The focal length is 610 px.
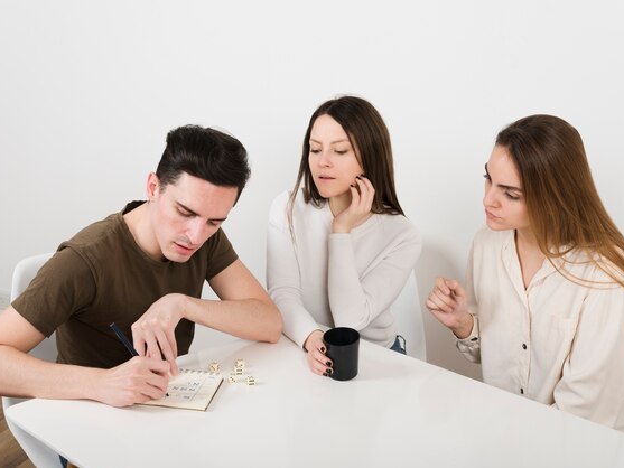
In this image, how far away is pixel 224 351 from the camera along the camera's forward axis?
4.71 feet

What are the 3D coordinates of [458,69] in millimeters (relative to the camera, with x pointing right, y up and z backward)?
(488, 545, -2015)

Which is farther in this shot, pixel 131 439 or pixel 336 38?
pixel 336 38

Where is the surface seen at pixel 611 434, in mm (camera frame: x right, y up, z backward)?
(540, -363, -1090)

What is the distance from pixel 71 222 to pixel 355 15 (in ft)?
5.46

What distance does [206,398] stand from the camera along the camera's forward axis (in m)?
1.18

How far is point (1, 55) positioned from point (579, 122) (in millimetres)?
2486

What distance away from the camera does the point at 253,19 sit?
2.29 meters

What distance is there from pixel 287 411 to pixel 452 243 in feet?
3.98

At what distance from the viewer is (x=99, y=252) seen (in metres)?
1.36

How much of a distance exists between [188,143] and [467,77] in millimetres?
1066

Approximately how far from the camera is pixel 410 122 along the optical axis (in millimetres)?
2141

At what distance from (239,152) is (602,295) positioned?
901 mm

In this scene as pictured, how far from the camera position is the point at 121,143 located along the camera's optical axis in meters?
2.69

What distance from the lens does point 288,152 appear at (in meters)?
2.38

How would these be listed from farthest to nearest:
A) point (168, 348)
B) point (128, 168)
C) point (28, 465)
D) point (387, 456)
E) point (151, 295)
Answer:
1. point (128, 168)
2. point (28, 465)
3. point (151, 295)
4. point (168, 348)
5. point (387, 456)

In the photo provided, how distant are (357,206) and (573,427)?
857 millimetres

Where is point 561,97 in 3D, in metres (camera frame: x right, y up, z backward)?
(0.77, 0.42, -1.87)

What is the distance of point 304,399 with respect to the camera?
121 cm

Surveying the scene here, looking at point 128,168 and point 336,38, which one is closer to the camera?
point 336,38

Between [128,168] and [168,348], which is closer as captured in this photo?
[168,348]

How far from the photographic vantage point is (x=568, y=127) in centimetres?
142

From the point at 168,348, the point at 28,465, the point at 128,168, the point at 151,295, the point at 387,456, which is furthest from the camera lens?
the point at 128,168
